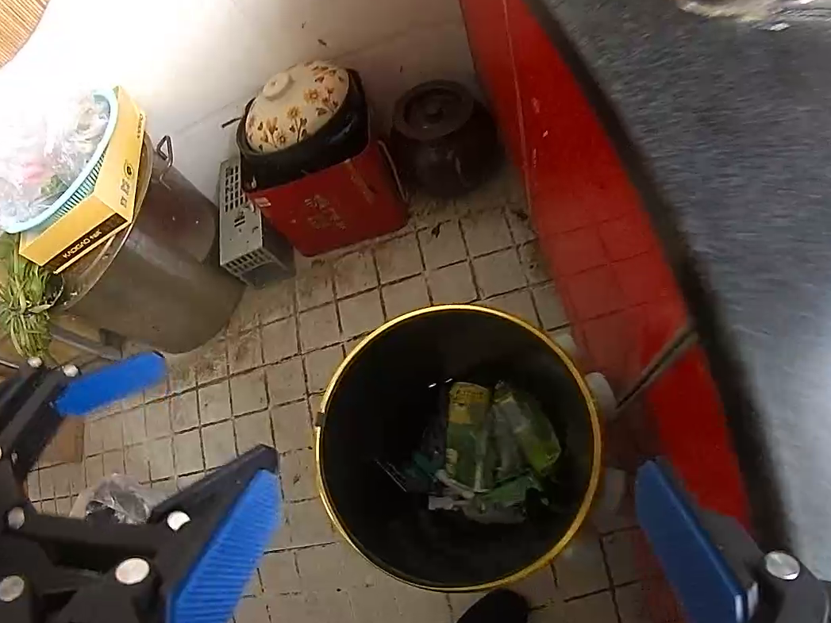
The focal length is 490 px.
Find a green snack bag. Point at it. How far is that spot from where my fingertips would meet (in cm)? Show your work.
Where the fingertips would meet: pixel (465, 473), depth: about 12.9 cm
Green snack bag: pixel (521, 411), depth: about 56.3 cm
Forward = object depth - fingertip depth = 56.3 - 12.9 = 43.4 cm
Right of the fingertips: about 6.9 cm
Down from the fingertips: about 4.8 cm
Total distance = sqrt(forward^2 + right^2 + down^2) = sqrt(43.4^2 + 6.9^2 + 4.8^2) = 44.2 cm
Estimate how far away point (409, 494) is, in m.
0.564
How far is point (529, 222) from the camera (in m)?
0.993
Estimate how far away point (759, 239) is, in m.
0.128
